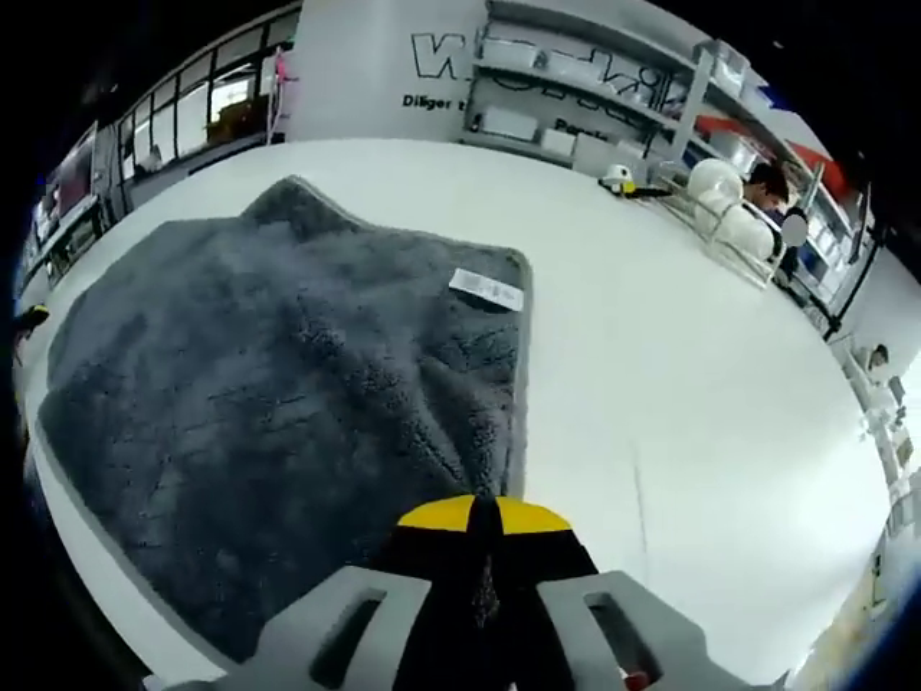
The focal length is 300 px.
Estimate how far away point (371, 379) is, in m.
0.137
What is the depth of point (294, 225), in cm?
21.9
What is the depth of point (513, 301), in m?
0.205
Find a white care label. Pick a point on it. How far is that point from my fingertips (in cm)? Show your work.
Where the fingertips would meet: pixel (501, 482), depth ≈ 12.8 cm
White care label: pixel (468, 281), depth ≈ 21.0 cm
Ahead = object depth − fingertip depth = 21.0 − 12.8 = 8.2 cm
Right of the fingertips ≈ -1.7 cm
Down from the fingertips ≈ -10.9 cm
Straight-line distance = √(ahead² + right² + down²) = √(8.2² + (-1.7)² + (-10.9)²) = 13.7 cm
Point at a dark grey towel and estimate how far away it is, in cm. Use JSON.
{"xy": [274, 380], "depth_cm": 13.1}
